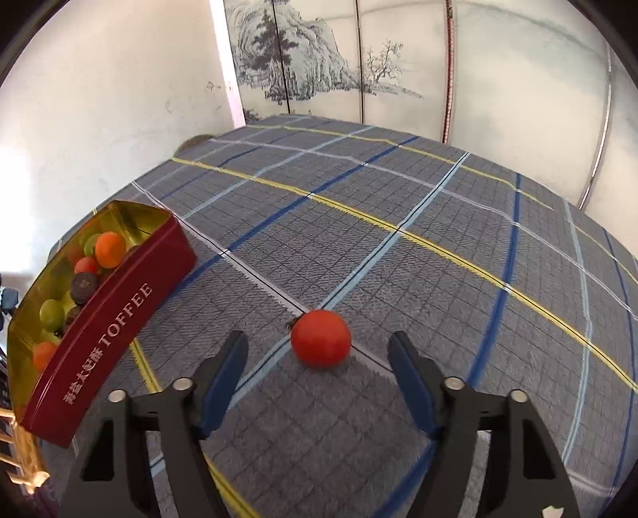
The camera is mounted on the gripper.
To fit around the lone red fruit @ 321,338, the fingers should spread 32 mm.
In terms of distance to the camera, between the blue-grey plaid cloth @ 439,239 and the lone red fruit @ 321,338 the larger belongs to the blue-grey plaid cloth.
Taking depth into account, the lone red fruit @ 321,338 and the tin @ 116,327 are 148 mm apart.
